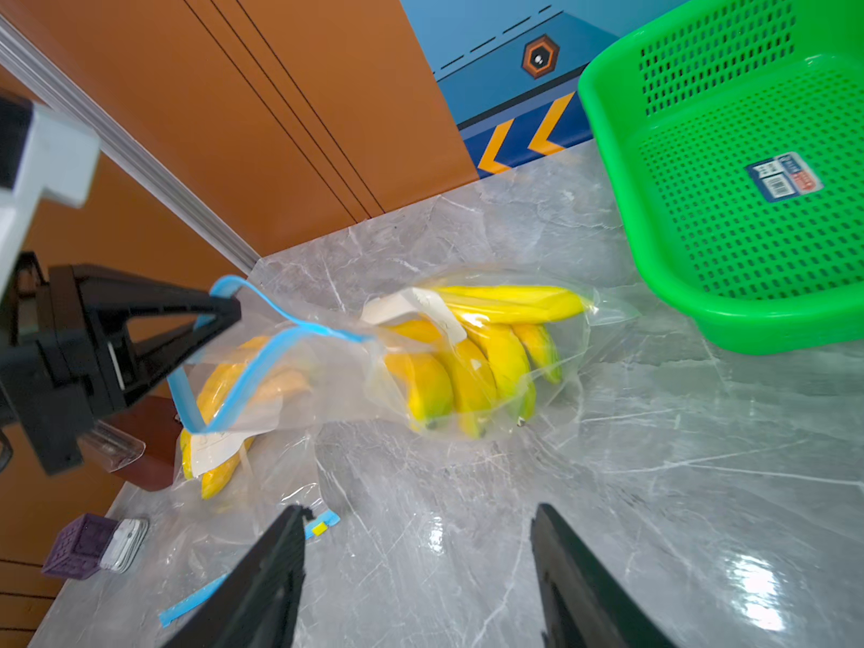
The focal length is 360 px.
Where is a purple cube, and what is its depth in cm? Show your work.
Location: (80, 544)
Edges: (57, 537), (101, 556)
Size in the image = √((101 − 57)² + (556 − 537)²) = 48 px
Physical size ≈ 6.7 cm
Distance from the camera = focal length × physical size ÷ size in the image = 360 × 6.7 ÷ 48 = 50.2 cm
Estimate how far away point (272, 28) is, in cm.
51.3
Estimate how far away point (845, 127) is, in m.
0.317
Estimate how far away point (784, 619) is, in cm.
19.1
